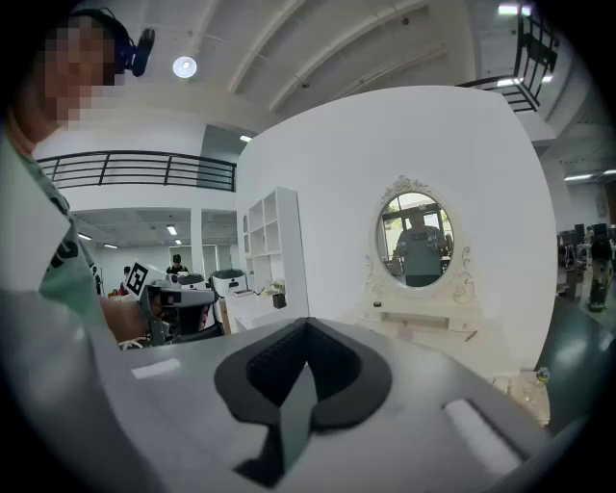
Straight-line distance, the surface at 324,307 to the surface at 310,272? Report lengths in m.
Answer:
0.36
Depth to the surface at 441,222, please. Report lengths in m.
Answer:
0.63
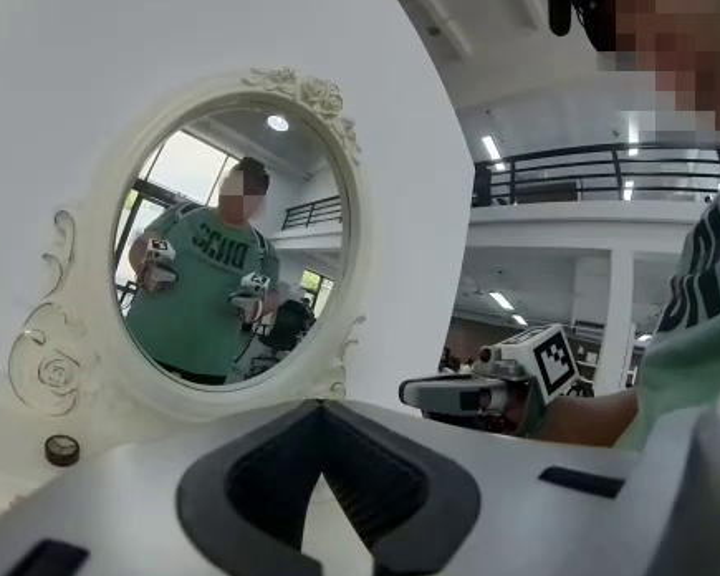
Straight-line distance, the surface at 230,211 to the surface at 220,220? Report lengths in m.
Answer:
0.03
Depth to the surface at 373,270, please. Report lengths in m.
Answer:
0.62
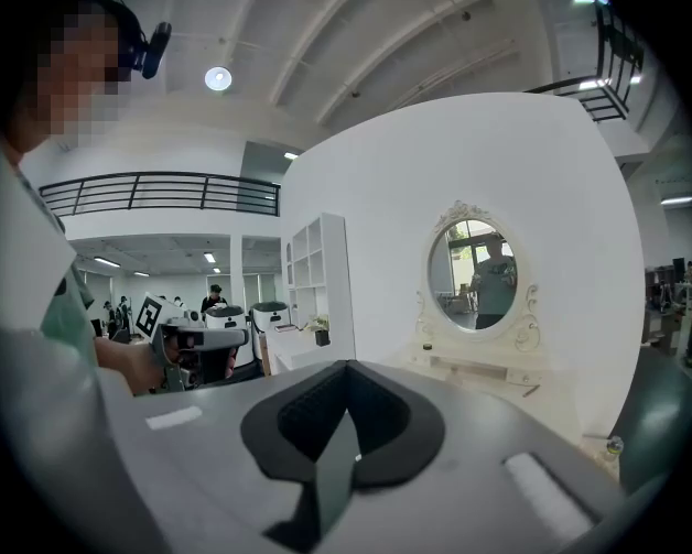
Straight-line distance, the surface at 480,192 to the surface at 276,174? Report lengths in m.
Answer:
4.69
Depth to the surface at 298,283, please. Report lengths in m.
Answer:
1.88
